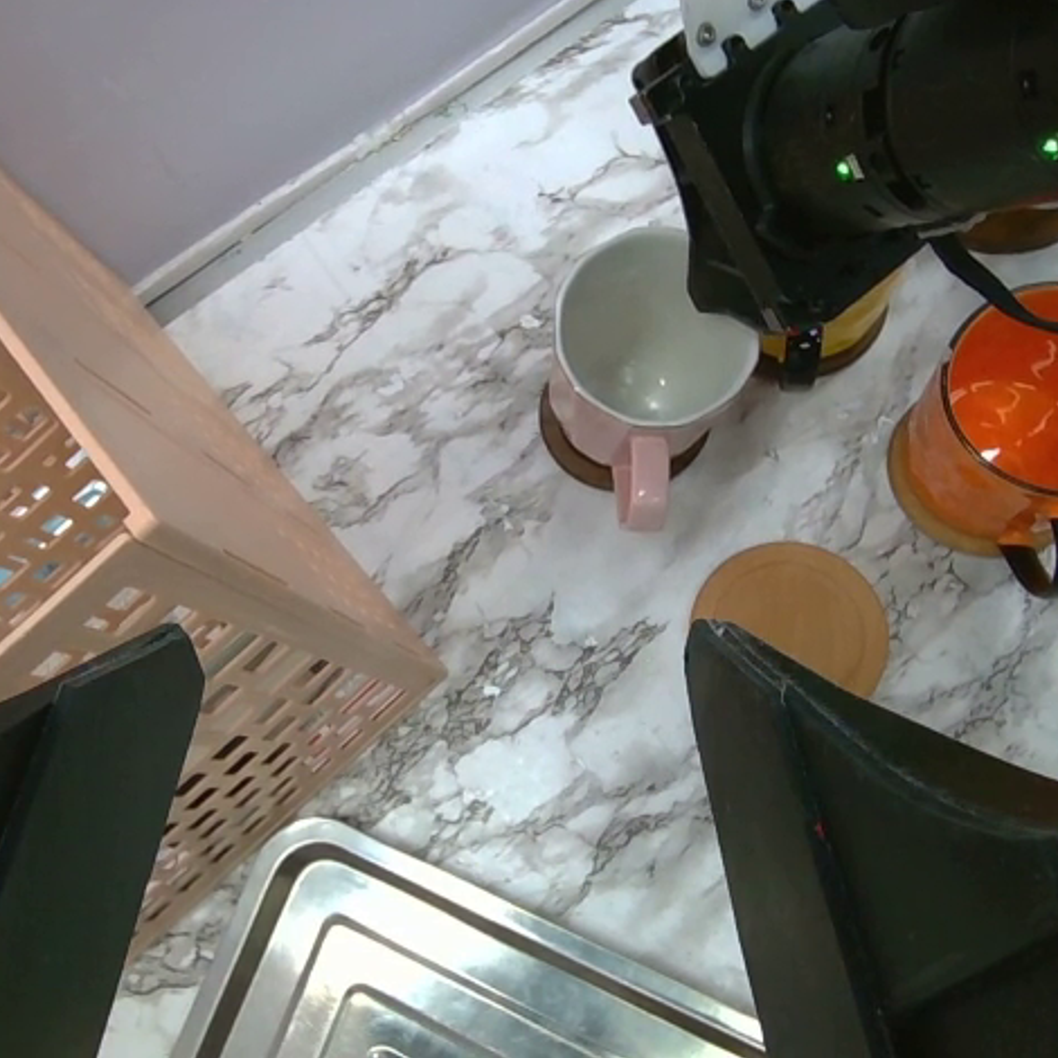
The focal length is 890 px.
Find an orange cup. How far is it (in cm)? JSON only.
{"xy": [1038, 424], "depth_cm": 41.0}
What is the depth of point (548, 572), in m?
0.454
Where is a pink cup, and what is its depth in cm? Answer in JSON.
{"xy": [647, 372], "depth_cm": 38.7}
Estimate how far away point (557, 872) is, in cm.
41.4
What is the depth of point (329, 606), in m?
0.301
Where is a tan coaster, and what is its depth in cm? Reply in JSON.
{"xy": [798, 597], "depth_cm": 42.0}
